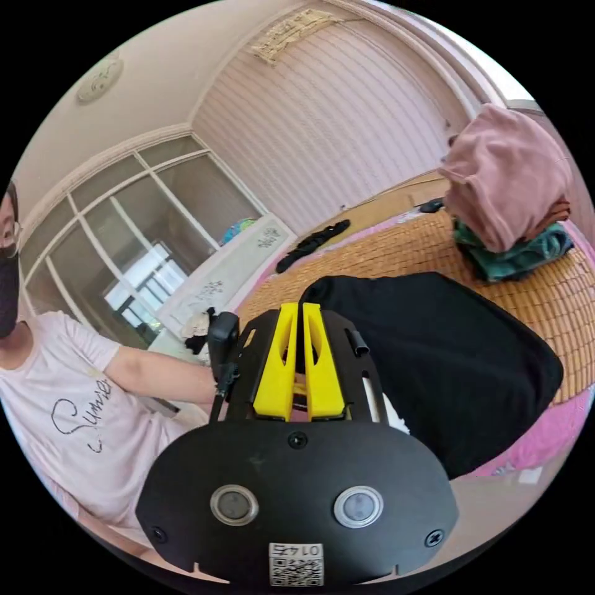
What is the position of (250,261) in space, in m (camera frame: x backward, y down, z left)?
(-1.796, -0.445, 0.484)

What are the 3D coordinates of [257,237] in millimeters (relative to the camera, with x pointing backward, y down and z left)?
(-1921, -765, 449)

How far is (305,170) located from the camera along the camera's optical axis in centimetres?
156.8

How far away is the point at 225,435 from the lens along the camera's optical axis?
4.4cm

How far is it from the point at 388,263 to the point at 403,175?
4.546ft

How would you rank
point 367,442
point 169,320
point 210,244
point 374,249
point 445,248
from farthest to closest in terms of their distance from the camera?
point 210,244 > point 169,320 > point 374,249 > point 445,248 > point 367,442

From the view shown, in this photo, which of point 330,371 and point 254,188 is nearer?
point 330,371

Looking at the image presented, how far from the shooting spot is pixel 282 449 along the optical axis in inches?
1.62

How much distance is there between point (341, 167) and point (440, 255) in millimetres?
1566

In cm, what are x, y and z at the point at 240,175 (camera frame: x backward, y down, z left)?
(-187.8, -167.1, 72.8)

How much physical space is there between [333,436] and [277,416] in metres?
0.022

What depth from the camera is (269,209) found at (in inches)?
83.03

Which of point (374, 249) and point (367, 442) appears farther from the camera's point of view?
point (374, 249)

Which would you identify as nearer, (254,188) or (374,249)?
(374,249)

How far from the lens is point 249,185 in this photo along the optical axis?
194.1 cm

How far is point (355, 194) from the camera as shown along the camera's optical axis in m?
1.548

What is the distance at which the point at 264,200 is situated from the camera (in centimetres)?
203.4

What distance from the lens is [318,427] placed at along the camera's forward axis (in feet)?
0.155

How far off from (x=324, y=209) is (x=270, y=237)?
71.2 centimetres

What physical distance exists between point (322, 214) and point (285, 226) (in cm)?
54.0

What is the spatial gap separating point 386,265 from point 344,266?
9.13 inches

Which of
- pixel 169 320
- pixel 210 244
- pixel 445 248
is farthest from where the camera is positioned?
pixel 210 244

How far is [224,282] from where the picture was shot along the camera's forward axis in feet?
5.189
